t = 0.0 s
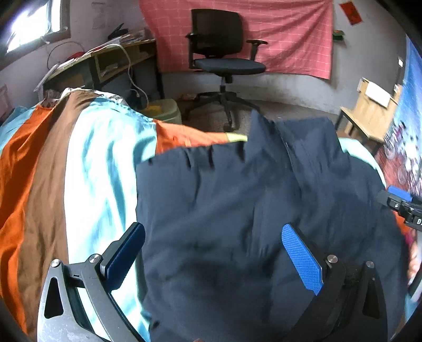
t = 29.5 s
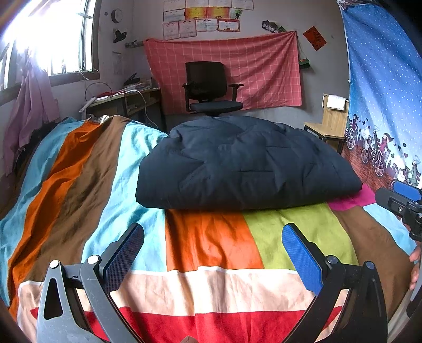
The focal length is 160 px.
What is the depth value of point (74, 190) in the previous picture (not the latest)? The depth is 0.169 m.
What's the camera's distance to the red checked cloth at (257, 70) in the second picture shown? 1.566 m from the camera.
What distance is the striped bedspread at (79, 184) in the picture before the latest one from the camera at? I'd estimate 0.172 m.
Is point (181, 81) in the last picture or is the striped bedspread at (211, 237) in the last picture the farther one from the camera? Looks like point (181, 81) in the last picture.
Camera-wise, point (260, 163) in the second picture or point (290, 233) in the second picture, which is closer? Point (290, 233) in the second picture is the nearer one.
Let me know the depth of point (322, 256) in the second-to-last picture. Roughly 0.065 m.
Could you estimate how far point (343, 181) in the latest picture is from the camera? 0.265 m, roughly.
